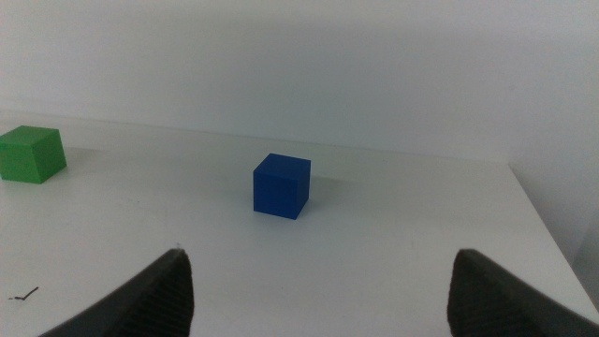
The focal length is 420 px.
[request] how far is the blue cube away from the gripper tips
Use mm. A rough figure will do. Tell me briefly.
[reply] The gap is 332 millimeters.
